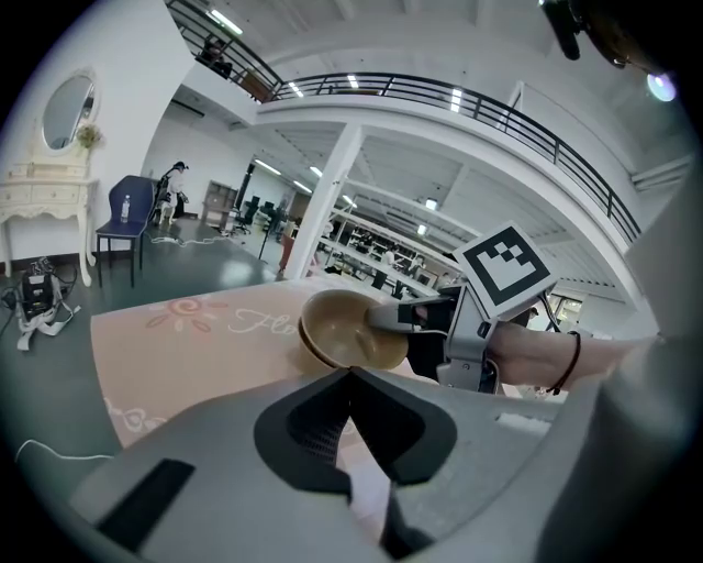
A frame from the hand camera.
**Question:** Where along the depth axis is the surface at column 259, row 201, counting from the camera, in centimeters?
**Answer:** 508.3 centimeters.

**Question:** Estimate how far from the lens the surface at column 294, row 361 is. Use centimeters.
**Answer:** 18.8 centimeters.

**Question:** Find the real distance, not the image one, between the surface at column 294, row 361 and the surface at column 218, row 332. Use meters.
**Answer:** 0.103 meters.

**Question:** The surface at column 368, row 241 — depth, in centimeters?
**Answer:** 554.1 centimeters.

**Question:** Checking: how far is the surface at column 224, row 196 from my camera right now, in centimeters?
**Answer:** 368.5 centimeters.

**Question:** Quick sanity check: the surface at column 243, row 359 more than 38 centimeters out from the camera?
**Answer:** No.

